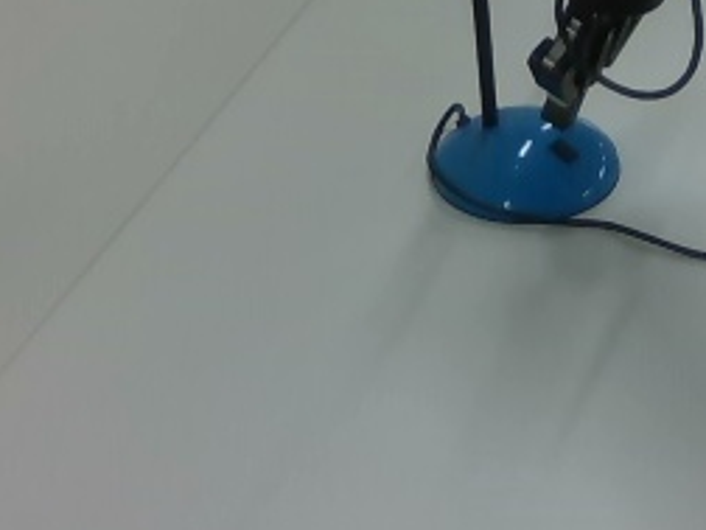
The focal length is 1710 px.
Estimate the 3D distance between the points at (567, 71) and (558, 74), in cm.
0.6
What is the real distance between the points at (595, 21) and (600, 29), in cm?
1.9
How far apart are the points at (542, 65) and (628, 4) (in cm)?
6.9
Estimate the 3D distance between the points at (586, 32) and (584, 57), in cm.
3.6
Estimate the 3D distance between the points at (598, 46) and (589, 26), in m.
0.030
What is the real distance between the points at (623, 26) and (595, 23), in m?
0.041
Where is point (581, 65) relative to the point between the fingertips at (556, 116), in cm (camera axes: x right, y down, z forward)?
1.1, -3.0, -6.0
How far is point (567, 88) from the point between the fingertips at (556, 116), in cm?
7.4
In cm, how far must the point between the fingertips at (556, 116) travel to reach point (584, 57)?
8.1
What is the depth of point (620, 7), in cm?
108.4
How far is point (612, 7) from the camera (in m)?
1.084
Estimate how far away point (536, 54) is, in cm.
110.6
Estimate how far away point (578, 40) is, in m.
1.104
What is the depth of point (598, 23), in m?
1.109
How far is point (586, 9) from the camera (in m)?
1.091
